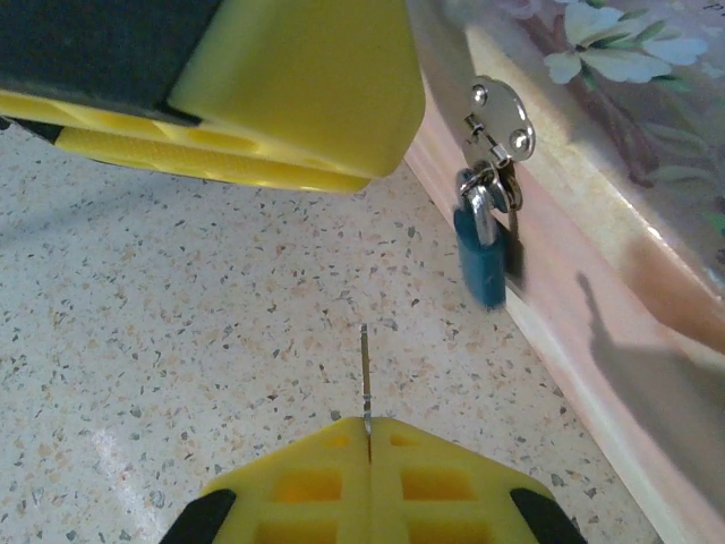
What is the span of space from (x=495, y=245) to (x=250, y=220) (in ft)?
0.341

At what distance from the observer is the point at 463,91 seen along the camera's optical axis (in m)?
0.111

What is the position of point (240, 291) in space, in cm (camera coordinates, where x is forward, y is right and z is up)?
(17.0, -4.7, -0.6)

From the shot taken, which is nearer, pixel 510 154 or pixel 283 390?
pixel 510 154

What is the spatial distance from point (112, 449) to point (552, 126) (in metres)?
0.163

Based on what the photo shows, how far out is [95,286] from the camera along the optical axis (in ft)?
0.581

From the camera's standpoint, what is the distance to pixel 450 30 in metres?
0.103

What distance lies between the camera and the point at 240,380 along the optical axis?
0.155 m

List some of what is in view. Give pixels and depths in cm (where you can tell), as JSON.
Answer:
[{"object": "thin key", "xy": [365, 374]}, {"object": "pink box", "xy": [634, 215]}, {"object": "padlock", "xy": [485, 247], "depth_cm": 12.3}]

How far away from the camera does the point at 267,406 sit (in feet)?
0.495

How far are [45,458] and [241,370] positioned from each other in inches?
2.84

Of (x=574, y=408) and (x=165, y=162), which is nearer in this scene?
(x=165, y=162)

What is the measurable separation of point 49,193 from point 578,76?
21.8 cm

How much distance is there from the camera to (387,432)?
0.272ft

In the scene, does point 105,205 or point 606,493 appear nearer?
point 606,493

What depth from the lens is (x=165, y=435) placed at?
149 mm

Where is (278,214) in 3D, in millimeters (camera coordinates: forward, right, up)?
(184, -36, 26)

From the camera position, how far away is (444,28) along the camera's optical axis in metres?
0.106
